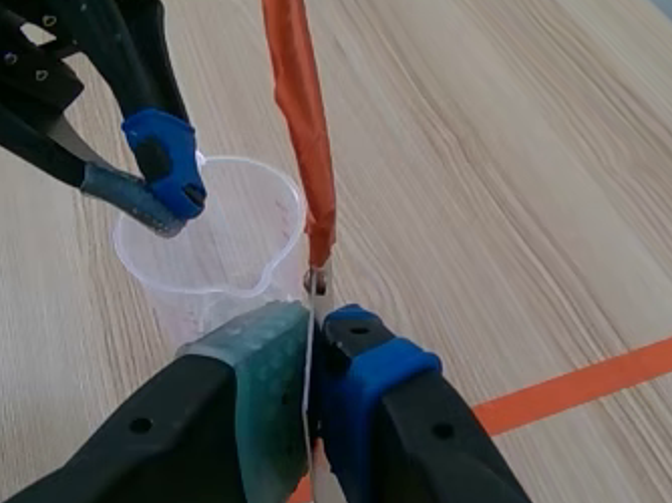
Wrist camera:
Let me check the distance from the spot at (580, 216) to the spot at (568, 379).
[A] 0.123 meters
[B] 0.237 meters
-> [A] 0.123 meters
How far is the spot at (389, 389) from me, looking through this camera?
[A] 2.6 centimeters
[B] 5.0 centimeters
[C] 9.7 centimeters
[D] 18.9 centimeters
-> [C] 9.7 centimeters
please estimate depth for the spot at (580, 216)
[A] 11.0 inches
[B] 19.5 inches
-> [B] 19.5 inches
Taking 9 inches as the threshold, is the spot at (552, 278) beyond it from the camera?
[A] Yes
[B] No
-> [A] Yes
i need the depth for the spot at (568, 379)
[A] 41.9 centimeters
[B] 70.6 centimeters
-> [A] 41.9 centimeters
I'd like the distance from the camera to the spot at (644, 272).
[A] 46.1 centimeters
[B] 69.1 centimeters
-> [A] 46.1 centimeters
